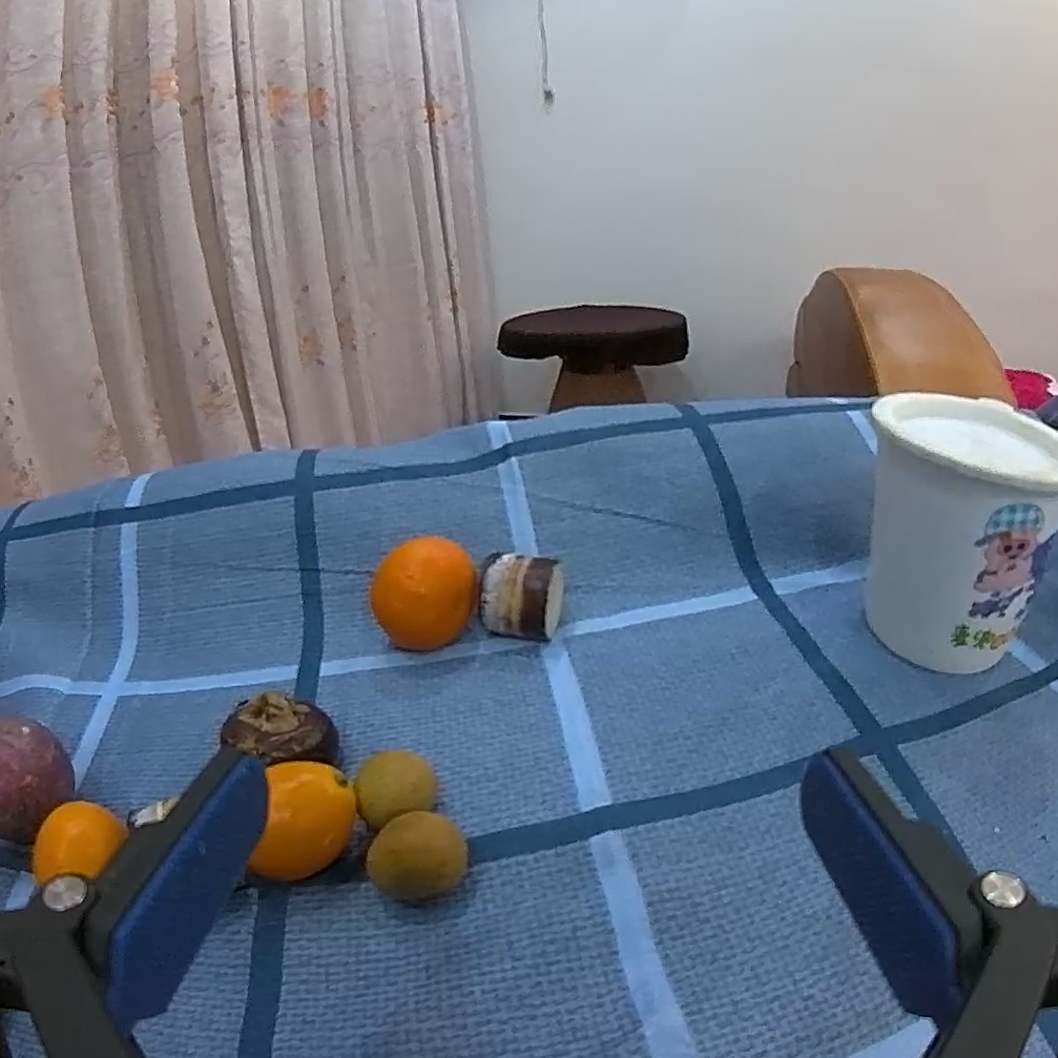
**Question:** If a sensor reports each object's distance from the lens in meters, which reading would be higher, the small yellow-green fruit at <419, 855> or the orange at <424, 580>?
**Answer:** The orange

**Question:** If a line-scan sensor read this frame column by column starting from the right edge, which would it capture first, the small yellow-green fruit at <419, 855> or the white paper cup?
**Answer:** The white paper cup

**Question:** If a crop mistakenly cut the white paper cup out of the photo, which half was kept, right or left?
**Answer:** Left

